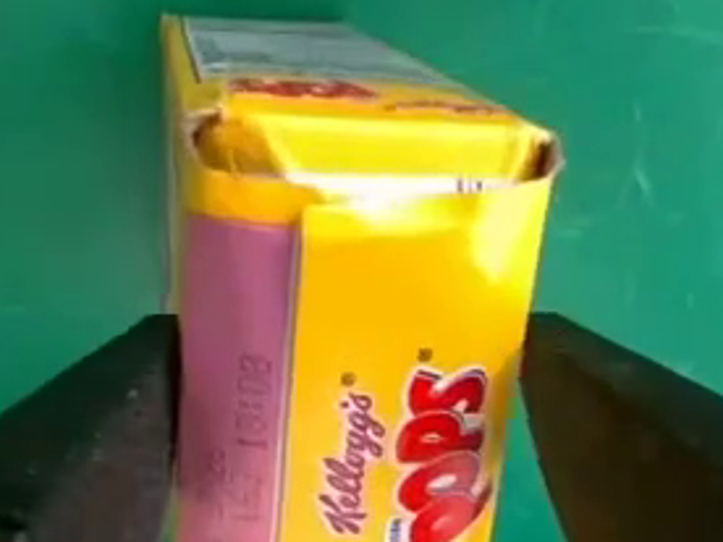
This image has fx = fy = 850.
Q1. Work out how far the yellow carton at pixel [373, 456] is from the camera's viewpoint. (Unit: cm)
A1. 9.8 cm

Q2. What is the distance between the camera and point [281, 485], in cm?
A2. 9.6 cm

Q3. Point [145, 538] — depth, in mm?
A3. 88 mm

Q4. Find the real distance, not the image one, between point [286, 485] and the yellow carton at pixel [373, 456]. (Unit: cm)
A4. 1.0 cm

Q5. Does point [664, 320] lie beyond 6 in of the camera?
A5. yes

